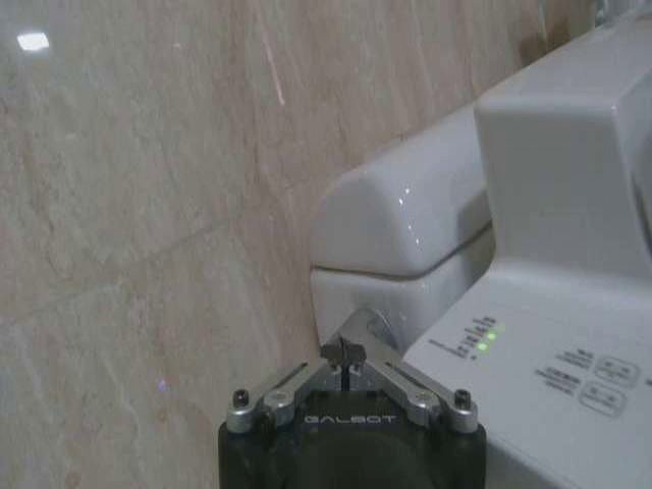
Input: the depth at the spot at pixel x=431, y=436?
Options: 61.7 cm | 20.1 cm | 11.5 cm | 35.2 cm
Output: 11.5 cm
Input: Which is at a greater distance from the camera, the spot at pixel x=604, y=428 or the spot at pixel x=438, y=92?
Options: the spot at pixel x=604, y=428 | the spot at pixel x=438, y=92
Output: the spot at pixel x=438, y=92
Input: Depth estimate for the spot at pixel x=565, y=217, please.
Options: 17.0 cm | 8.6 cm
Output: 17.0 cm
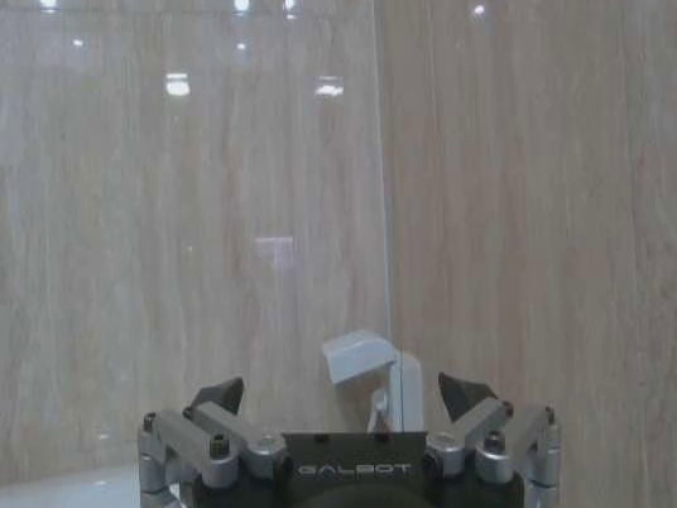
Input: the depth at the spot at pixel x=294, y=125?
Options: 7.8 cm | 35.2 cm | 16.6 cm | 74.7 cm
Output: 74.7 cm
Input: Which is at a greater distance from the camera, the spot at pixel x=567, y=358 or the spot at pixel x=445, y=305?
Options: the spot at pixel x=567, y=358 | the spot at pixel x=445, y=305
Output: the spot at pixel x=445, y=305
Input: Depth estimate for the spot at pixel x=251, y=204, please.
Options: 31.0 cm | 47.1 cm | 71.7 cm | 20.4 cm
Output: 71.7 cm
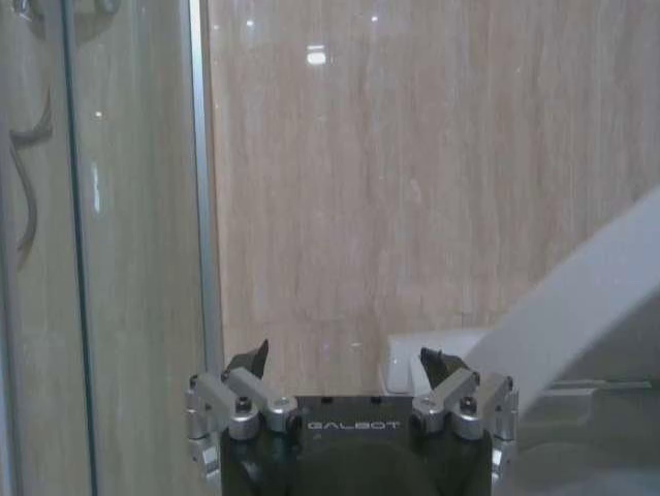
Input: the depth at the spot at pixel x=601, y=75?
Options: 329.2 cm | 700.6 cm | 154.7 cm | 72.7 cm
Output: 72.7 cm
Input: Depth estimate for the spot at pixel x=464, y=329, please.
Options: 70.5 cm | 11.7 cm | 38.7 cm | 21.3 cm
Output: 70.5 cm
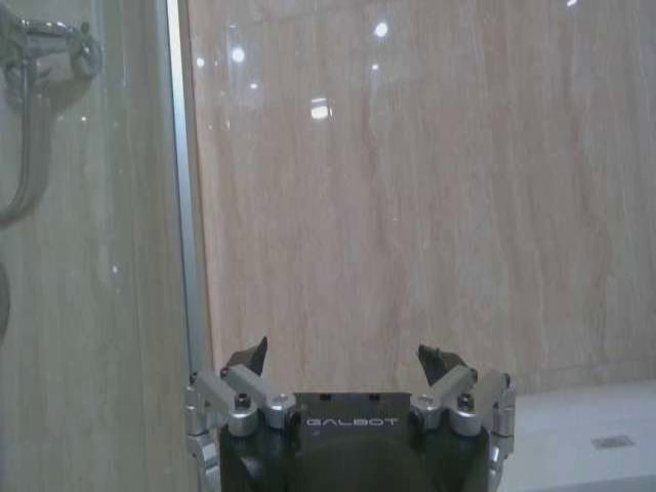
Input: the depth at the spot at pixel x=628, y=203?
Options: 58.5 cm | 31.1 cm
Output: 58.5 cm
Input: Depth estimate for the spot at pixel x=527, y=291, please.
Options: 58.6 cm | 33.6 cm | 102.2 cm
Output: 58.6 cm
